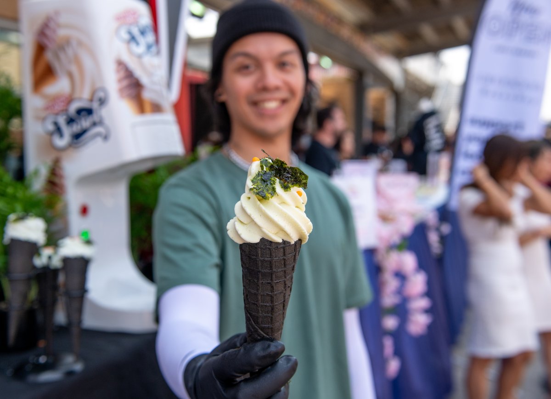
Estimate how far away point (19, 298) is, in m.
1.18
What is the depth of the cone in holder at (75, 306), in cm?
127.0
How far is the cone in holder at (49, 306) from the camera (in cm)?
126.5
